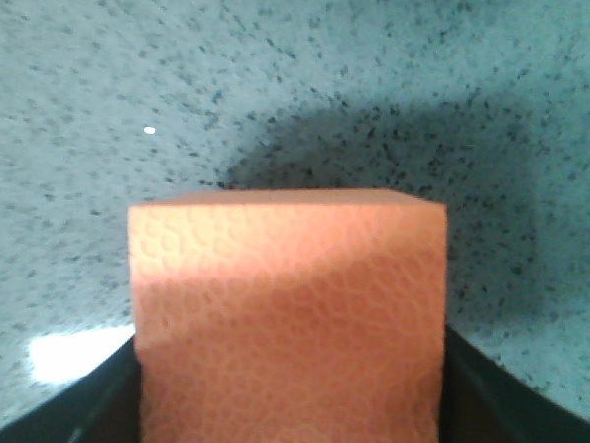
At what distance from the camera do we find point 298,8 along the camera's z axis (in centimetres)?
15.9

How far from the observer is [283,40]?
16.0 centimetres

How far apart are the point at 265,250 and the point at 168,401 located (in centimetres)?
3.1

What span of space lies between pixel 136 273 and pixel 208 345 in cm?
1.9

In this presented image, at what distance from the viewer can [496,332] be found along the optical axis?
0.168 m

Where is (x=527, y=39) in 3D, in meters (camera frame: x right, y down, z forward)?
(0.075, -0.059, 0.159)

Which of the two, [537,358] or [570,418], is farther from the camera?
[537,358]

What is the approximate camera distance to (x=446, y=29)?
0.159 meters

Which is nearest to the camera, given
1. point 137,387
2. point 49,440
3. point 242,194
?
point 49,440

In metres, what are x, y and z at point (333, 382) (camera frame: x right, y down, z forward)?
(0.007, 0.031, 0.094)

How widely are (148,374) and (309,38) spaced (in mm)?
116

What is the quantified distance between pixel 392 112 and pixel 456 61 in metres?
0.026

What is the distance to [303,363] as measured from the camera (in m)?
0.094

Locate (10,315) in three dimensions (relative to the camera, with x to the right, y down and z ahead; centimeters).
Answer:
(-9.9, 3.3, 17.0)

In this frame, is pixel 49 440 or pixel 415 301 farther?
pixel 415 301

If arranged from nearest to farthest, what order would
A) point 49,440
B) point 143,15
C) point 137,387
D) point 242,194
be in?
1. point 49,440
2. point 137,387
3. point 242,194
4. point 143,15

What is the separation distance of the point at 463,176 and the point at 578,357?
0.239 feet

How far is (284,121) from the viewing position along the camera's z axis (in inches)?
6.41

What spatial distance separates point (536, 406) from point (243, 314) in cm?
5.1

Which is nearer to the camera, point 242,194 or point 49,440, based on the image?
point 49,440

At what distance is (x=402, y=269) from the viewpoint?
9.3 centimetres

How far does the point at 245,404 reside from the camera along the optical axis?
9.4 cm

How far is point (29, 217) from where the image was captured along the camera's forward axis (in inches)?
6.56
